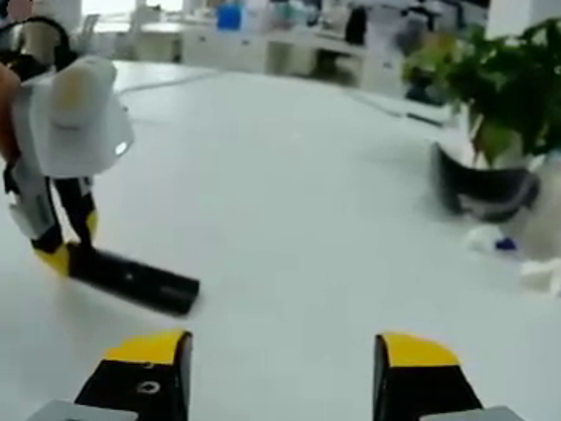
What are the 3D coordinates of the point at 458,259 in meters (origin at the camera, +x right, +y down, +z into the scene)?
(0.213, 0.063, 0.365)

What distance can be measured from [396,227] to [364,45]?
9.923ft

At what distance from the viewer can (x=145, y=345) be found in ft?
0.316

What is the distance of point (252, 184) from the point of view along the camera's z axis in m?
0.462

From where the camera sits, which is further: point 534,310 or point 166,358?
point 534,310

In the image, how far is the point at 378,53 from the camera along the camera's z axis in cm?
241.2

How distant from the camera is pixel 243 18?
3017mm

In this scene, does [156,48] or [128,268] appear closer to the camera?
[128,268]

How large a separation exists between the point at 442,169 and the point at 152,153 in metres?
0.439

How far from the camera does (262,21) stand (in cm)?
300.5

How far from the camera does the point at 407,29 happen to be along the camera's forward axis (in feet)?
8.931

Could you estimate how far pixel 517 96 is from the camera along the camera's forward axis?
0.376 m

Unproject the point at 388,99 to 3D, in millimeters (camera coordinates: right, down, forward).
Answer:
(354, -356, 1019)

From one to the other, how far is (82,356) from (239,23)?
11.483ft

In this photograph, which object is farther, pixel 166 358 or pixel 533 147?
pixel 533 147

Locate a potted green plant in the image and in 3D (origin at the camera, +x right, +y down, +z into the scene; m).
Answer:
[518,120], at (0.349, -0.121, 0.390)

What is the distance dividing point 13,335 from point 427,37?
3.367m

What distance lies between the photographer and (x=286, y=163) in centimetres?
52.6
